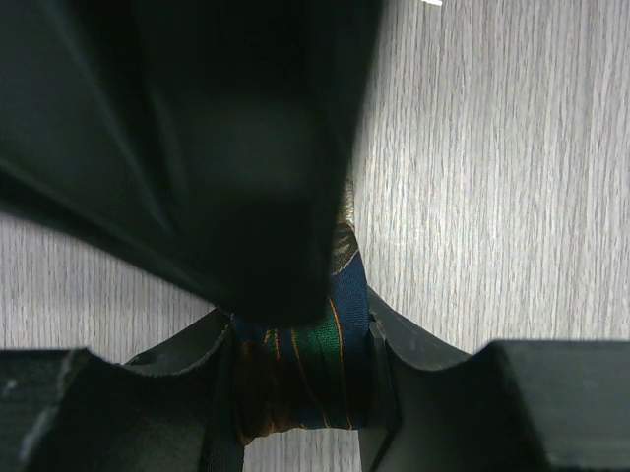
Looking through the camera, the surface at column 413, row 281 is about 15.4 cm away.
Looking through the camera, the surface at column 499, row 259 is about 15.4 cm away.
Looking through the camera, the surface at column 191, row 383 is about 5.8 cm away.
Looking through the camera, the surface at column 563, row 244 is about 15.4 cm away.
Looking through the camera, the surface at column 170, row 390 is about 4.9 cm away.
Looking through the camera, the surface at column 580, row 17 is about 15.0 cm away.
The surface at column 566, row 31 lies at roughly 15.0 cm from the camera.
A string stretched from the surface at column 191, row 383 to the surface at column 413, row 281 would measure 11.2 cm.
